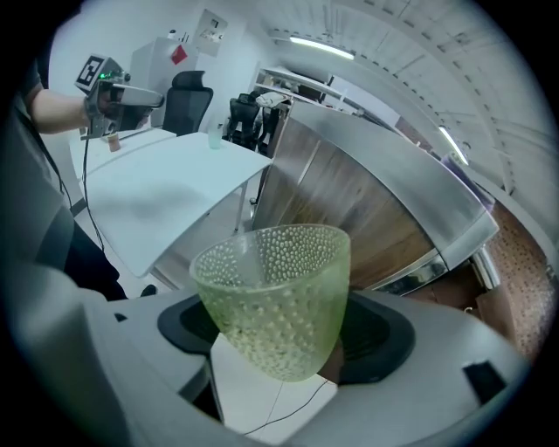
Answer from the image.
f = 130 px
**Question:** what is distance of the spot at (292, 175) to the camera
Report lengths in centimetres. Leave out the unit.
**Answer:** 47.8

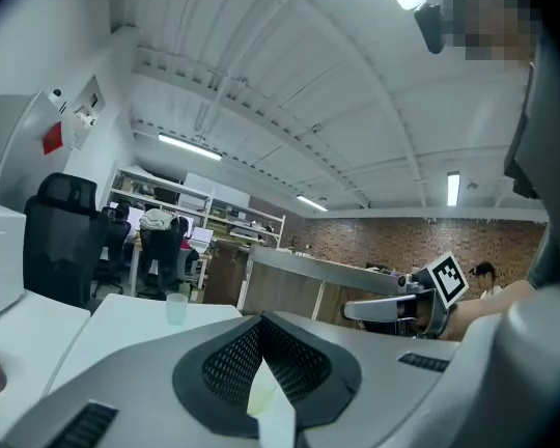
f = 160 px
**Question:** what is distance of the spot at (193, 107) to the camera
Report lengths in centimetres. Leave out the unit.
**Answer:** 192.4

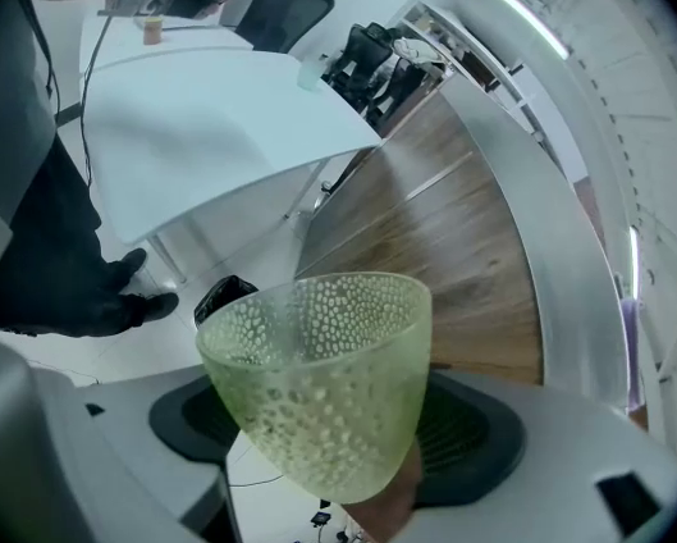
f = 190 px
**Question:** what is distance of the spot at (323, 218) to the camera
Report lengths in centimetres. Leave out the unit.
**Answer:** 91.0

